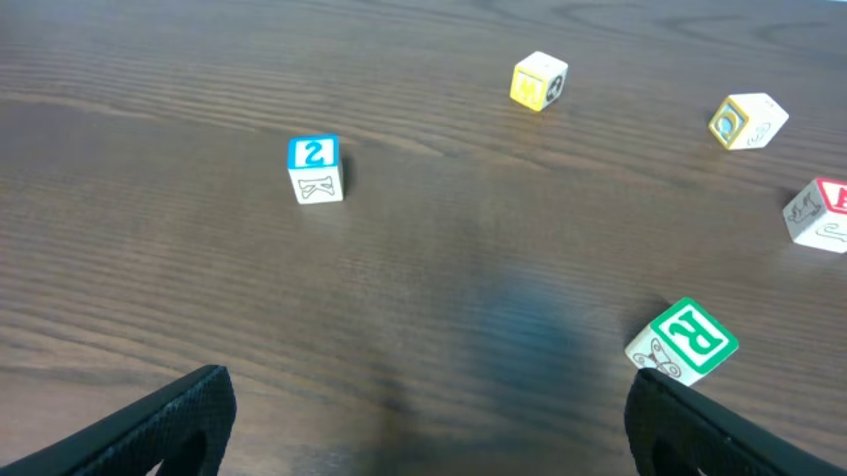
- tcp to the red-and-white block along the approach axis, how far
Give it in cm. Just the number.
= 16.6
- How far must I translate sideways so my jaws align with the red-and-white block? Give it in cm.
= right by 23.3
